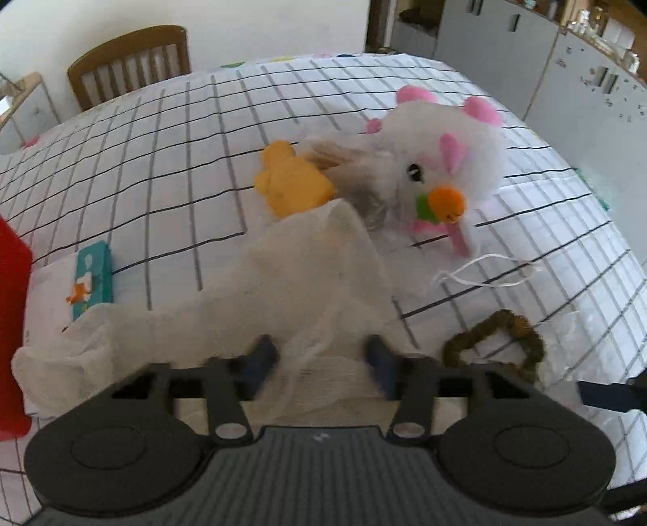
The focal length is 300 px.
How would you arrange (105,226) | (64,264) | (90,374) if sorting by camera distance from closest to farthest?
1. (90,374)
2. (64,264)
3. (105,226)

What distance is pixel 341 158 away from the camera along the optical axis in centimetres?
19.3

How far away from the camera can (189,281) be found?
0.619 ft

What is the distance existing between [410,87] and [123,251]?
265 millimetres

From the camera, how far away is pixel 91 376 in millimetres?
123

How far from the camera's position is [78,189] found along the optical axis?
238 mm

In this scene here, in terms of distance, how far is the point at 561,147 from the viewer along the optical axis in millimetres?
1339

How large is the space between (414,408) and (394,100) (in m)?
0.372

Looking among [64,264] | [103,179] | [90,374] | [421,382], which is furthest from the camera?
[103,179]

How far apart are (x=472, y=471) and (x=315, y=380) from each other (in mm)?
105

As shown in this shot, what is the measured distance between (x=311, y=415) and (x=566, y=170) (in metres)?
0.437

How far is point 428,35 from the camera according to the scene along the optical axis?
1.893 metres

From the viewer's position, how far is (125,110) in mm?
320

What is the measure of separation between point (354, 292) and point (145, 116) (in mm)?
357

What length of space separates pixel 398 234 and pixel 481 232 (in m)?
0.076

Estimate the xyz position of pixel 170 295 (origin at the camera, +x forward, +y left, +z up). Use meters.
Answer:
(0.182, 0.099, -0.017)

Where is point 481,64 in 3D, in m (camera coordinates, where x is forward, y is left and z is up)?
(1.608, -1.179, 1.504)

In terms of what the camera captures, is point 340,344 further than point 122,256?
No

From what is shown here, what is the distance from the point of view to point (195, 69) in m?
0.869

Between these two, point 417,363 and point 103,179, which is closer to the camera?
point 417,363

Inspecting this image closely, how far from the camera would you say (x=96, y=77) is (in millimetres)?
655

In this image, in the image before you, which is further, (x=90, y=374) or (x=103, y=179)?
(x=103, y=179)

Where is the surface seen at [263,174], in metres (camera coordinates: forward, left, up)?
(0.204, 0.041, 0.067)
